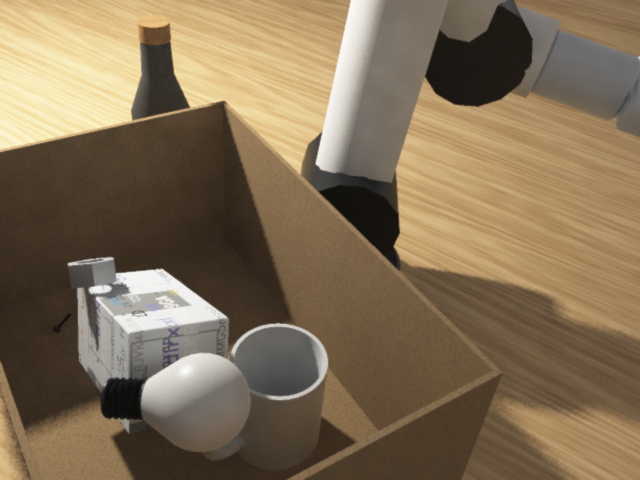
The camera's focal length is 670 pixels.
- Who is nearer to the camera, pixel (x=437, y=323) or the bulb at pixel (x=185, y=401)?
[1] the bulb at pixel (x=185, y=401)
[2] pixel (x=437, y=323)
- [1] the bulb at pixel (x=185, y=401)
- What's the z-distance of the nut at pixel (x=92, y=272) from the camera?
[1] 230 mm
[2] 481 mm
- [2] 481 mm
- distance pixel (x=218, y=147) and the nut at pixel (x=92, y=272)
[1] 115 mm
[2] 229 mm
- [2] 229 mm
